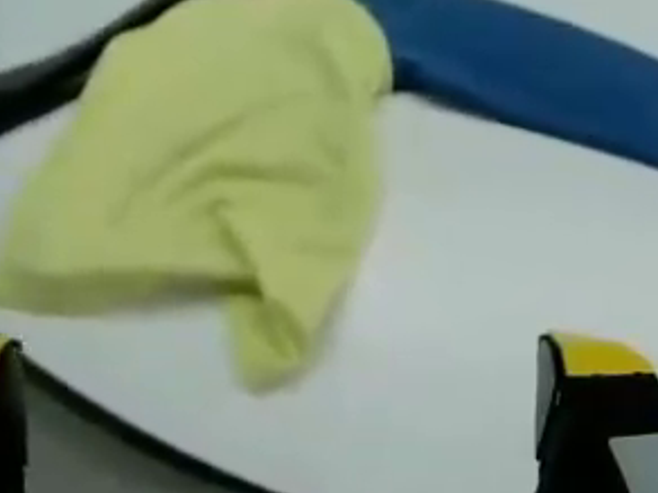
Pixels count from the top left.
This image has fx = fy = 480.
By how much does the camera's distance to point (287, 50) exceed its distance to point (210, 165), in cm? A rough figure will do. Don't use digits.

Five centimetres.

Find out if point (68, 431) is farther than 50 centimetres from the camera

No.

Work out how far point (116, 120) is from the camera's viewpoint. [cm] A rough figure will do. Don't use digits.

Thirty-six centimetres.

